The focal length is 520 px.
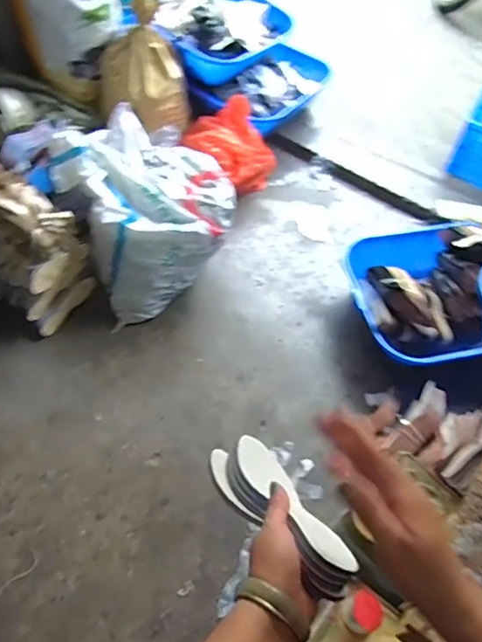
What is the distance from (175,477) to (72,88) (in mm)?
1568

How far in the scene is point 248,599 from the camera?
1.400 feet

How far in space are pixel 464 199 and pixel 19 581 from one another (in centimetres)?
203.9

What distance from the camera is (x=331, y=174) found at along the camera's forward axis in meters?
2.201

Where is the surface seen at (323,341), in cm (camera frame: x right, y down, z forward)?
(28.2, 6.8, 177.5)

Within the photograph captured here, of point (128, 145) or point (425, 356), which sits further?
point (128, 145)

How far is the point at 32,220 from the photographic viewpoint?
148.1 centimetres

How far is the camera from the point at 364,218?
2.141m

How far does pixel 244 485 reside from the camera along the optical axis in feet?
1.865

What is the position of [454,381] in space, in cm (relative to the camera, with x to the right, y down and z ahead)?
(63.8, 18.0, 155.9)

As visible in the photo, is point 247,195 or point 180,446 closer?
point 180,446

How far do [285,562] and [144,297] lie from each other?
1.309 metres

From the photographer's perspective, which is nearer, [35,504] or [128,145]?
[35,504]

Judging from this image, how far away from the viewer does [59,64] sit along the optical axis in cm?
199.1

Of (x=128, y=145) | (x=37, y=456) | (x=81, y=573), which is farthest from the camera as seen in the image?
(x=128, y=145)

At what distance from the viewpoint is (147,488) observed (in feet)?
4.785

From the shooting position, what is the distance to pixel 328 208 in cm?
218.1

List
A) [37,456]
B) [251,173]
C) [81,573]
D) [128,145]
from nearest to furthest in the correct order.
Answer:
[81,573] → [37,456] → [128,145] → [251,173]

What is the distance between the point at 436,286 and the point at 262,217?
795 mm

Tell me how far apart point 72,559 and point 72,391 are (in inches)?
18.99

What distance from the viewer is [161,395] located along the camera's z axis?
157.8 centimetres

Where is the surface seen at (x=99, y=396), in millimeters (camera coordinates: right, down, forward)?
(-433, 232, 1580)

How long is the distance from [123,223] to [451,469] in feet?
3.651
